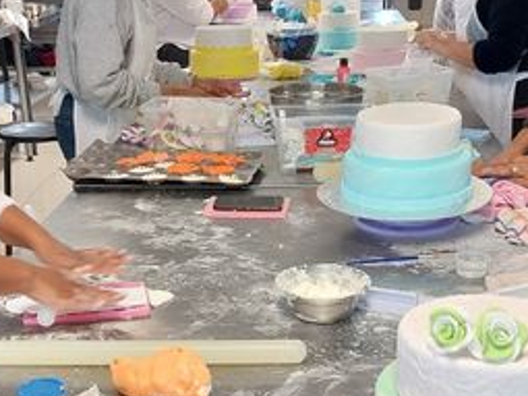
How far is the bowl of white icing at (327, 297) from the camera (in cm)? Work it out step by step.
Opposite edges: (273, 288), (369, 288)
Actual span ≈ 18.3 cm
Apparent span = 369 − 273 = 96 px
Focal length ≈ 870 px
Distance from the camera = focal length × actual span / apparent span = 870 × 18.3 / 96 = 165.8 cm
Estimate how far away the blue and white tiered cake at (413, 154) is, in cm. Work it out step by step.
Opposite edges: (341, 165), (473, 165)
Actual span ≈ 30.4 cm
Apparent span = 473 − 341 = 132 px
Distance from the camera = focal length × actual span / apparent span = 870 × 30.4 / 132 = 200.4 cm
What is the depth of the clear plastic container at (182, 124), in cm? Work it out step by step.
Opposite edges: (137, 122), (238, 125)
Actual span ≈ 32.8 cm
Apparent span = √((238 − 137)² + (125 − 122)²) = 101 px
Distance from the camera = focal length × actual span / apparent span = 870 × 32.8 / 101 = 282.5 cm
